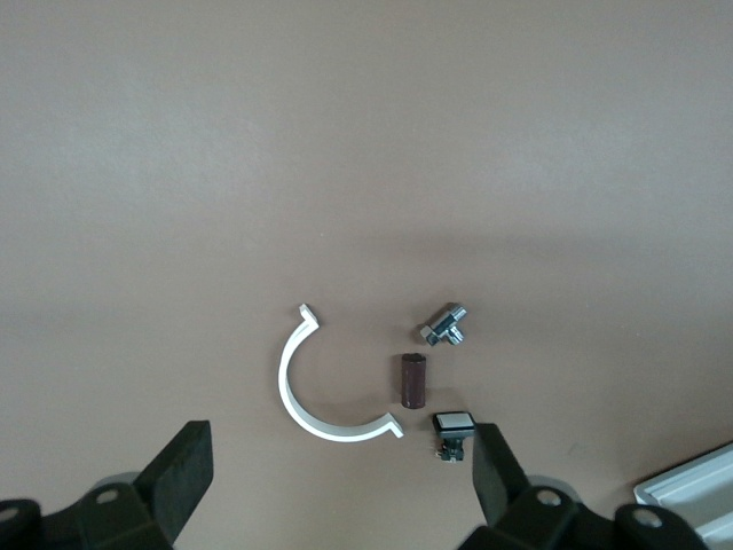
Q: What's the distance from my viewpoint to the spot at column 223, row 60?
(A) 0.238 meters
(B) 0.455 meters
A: B
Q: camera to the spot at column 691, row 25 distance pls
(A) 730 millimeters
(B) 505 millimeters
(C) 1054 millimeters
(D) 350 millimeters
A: B
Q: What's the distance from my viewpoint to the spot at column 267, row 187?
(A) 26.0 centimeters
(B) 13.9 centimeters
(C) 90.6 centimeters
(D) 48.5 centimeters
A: D
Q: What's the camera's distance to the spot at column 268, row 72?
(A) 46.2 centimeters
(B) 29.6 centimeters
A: A
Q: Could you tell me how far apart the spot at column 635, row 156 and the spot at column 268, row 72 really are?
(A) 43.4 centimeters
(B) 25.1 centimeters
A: A
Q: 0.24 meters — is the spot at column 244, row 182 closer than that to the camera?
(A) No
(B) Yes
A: A
